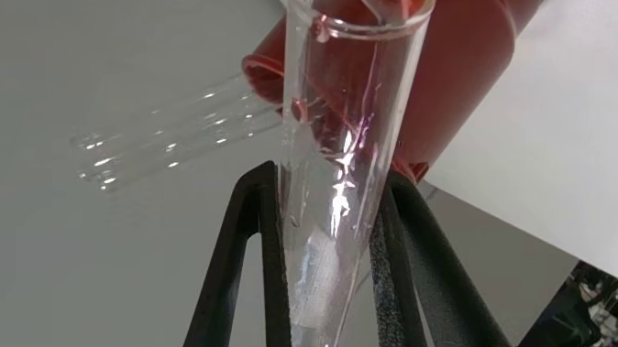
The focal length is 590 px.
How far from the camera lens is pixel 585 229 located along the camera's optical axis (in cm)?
41.2

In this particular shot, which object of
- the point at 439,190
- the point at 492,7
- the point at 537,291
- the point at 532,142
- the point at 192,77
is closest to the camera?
the point at 492,7

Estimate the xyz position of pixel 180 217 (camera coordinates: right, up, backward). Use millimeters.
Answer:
(-99, -34, -449)

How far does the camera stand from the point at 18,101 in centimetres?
35.3

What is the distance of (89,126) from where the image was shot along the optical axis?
0.38 meters

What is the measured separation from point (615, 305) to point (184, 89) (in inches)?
99.58

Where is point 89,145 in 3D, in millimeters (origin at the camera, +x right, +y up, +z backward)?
(-147, 19, -388)

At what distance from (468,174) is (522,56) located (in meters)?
0.21

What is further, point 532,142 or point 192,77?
point 192,77

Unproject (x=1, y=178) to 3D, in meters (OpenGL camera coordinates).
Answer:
(-0.194, -0.003, -0.361)

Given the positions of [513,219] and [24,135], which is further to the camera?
[513,219]

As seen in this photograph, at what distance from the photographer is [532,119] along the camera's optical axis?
327 mm

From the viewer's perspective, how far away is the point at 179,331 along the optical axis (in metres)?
0.48

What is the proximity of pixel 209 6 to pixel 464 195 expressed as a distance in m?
0.28

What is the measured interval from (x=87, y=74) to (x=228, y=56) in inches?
4.01

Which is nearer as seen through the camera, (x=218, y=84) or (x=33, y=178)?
(x=33, y=178)

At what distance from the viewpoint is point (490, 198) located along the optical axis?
49.6 centimetres

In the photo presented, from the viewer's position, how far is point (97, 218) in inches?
16.09

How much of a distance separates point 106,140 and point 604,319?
254.8 cm

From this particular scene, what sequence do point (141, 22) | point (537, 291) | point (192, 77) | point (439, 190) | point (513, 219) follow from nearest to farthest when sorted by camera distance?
point (141, 22) → point (192, 77) → point (513, 219) → point (439, 190) → point (537, 291)

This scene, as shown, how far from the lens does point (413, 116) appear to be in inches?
7.94

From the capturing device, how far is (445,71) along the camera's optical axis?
0.670ft

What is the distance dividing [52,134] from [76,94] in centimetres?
3.0
